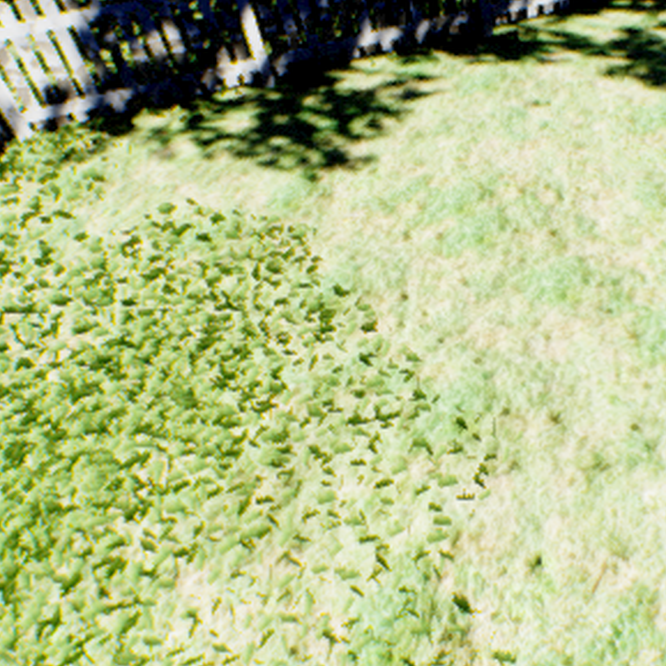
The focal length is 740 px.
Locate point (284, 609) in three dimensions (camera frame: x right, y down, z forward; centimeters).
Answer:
(-19, 131, 363)

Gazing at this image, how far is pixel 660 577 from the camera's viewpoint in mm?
3168

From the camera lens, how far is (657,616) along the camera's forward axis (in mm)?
3048

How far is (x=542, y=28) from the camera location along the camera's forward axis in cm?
800

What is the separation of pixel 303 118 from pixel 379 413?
4180 millimetres

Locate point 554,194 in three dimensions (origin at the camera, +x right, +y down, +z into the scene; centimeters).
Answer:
(176, -110, 558)

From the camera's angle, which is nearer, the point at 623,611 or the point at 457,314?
the point at 623,611

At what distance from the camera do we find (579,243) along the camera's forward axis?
5069 mm

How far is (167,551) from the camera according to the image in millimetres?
4030

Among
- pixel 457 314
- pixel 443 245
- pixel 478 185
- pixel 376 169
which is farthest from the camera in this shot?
pixel 376 169

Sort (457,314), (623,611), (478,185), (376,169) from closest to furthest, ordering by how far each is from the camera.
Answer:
(623,611), (457,314), (478,185), (376,169)

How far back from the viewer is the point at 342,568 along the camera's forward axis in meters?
3.66

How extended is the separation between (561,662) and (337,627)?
3.39 feet

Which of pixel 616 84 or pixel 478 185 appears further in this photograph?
pixel 616 84

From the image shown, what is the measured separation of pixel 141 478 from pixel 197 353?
3.25 feet

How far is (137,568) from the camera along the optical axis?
3985 millimetres

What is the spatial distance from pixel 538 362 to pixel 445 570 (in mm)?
1438

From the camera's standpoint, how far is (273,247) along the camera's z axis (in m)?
5.84

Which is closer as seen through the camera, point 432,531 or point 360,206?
point 432,531

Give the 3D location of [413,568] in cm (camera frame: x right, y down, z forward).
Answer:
(41, 114, 358)

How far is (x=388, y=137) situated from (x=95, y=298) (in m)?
2.87

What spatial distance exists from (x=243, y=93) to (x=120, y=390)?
436 cm

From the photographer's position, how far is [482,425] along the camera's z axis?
410cm
